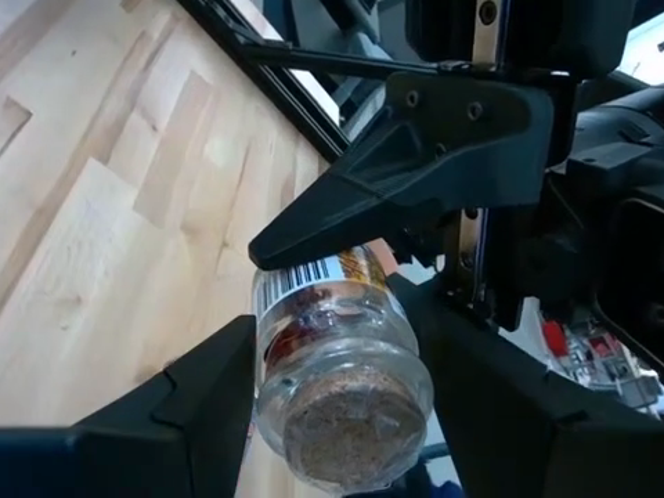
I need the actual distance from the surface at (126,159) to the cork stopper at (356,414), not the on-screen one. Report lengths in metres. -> 0.317 metres
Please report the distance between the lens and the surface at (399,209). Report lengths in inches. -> 4.7 inches
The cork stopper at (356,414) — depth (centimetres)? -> 8.0 centimetres
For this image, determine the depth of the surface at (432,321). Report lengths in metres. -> 0.103 metres
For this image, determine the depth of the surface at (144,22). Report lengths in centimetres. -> 41.4 centimetres
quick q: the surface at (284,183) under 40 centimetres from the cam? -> no
